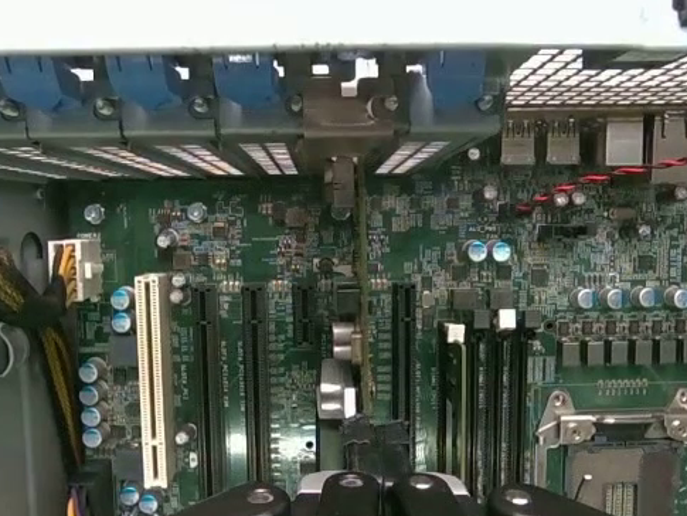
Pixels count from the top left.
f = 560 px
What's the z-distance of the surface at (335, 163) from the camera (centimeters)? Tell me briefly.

The surface at (335, 163) is at a depth of 15.9 cm.

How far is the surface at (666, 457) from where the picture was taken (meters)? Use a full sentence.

From the lens, the surface at (666, 457) is about 0.239 m away.

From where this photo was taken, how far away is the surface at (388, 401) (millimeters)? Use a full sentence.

The surface at (388, 401) has a depth from the camera of 233 mm.

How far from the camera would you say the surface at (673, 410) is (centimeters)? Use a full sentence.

Along the camera's viewing axis, the surface at (673, 410) is 23.9 cm out.

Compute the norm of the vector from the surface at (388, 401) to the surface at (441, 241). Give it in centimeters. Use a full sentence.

In the real scene, the surface at (388, 401) and the surface at (441, 241) are separated by 7.0 cm, point to point.

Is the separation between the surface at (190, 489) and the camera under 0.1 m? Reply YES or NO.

NO.

